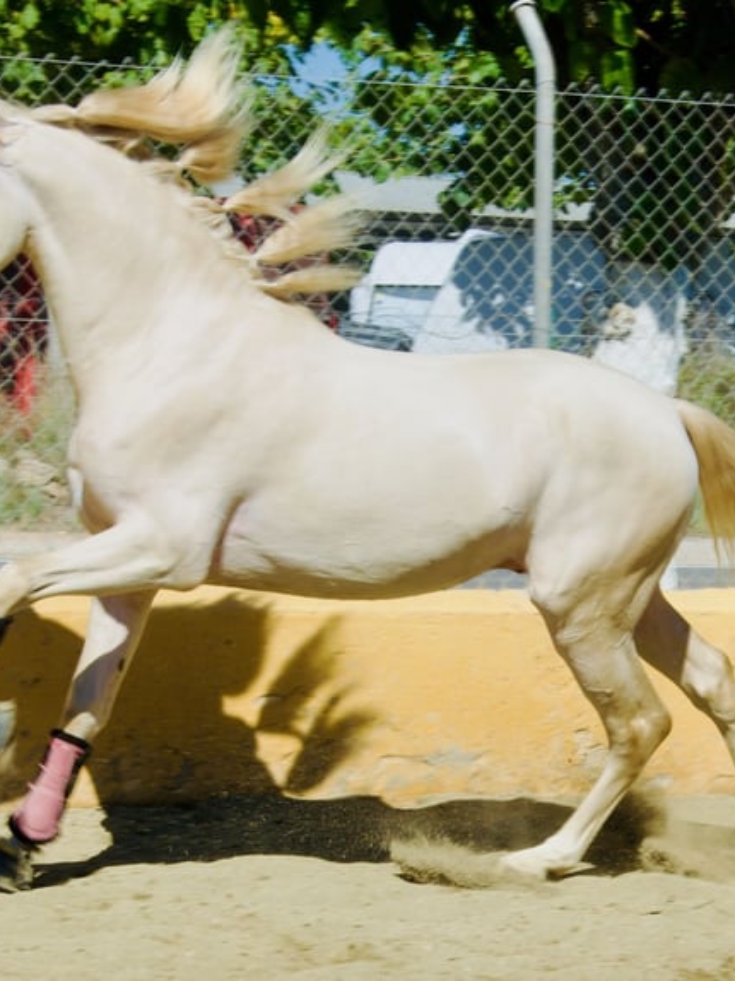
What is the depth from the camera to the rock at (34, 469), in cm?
1043.7
